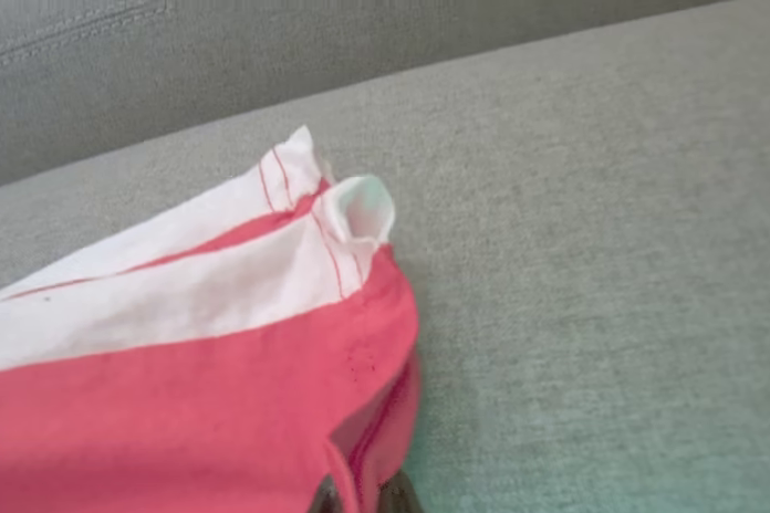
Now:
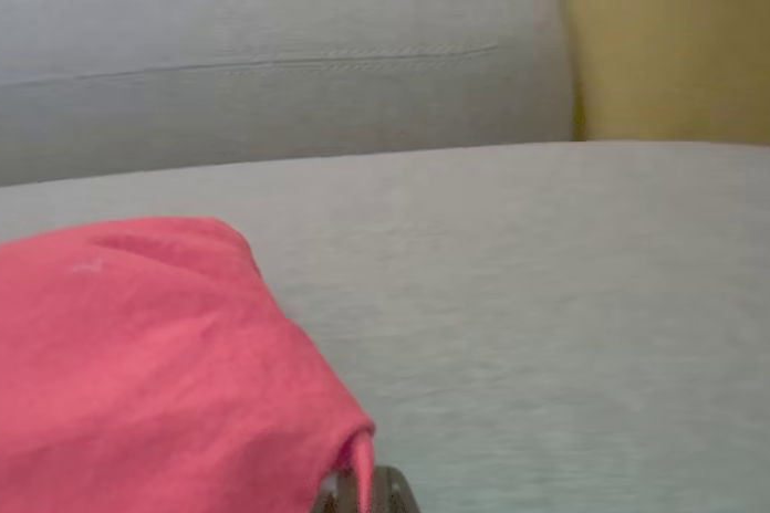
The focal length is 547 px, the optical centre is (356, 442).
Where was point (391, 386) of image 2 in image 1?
out of view
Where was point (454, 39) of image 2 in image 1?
out of view
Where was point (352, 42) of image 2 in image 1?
out of view
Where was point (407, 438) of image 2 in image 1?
out of view
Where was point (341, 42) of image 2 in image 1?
out of view
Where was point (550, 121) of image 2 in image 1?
out of view
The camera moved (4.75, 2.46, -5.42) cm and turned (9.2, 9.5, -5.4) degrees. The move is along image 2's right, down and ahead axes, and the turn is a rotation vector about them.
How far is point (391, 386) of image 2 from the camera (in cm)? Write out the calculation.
In image 1: out of view, so can't triangulate
Estimated depth ≈ 16.0 cm
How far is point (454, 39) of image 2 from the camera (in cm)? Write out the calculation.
In image 1: out of view, so can't triangulate
Estimated depth ≈ 34.6 cm
